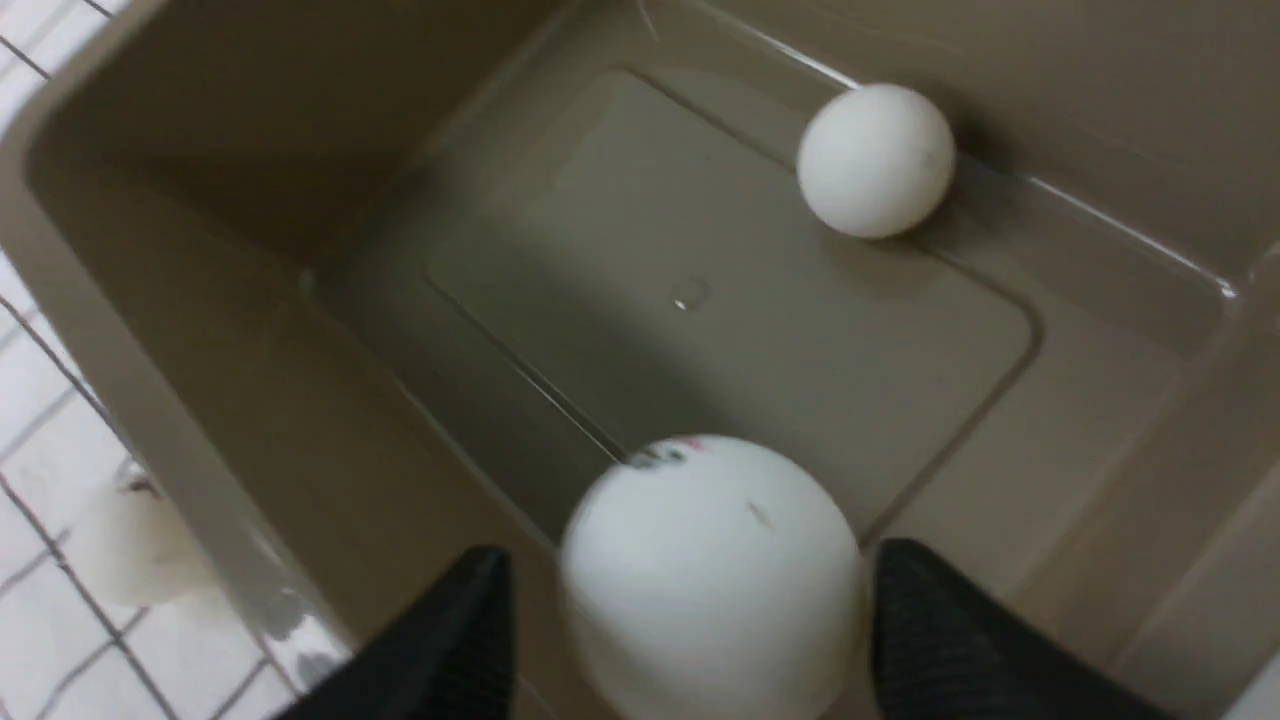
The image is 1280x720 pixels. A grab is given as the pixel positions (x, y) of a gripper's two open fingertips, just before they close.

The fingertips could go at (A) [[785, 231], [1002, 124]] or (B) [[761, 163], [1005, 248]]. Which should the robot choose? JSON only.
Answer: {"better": "B", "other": "blocked"}

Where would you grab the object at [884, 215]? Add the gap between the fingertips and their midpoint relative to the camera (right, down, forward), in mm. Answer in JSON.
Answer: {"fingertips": [[781, 139], [1015, 226]], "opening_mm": 76, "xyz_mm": [67, -57, 264]}

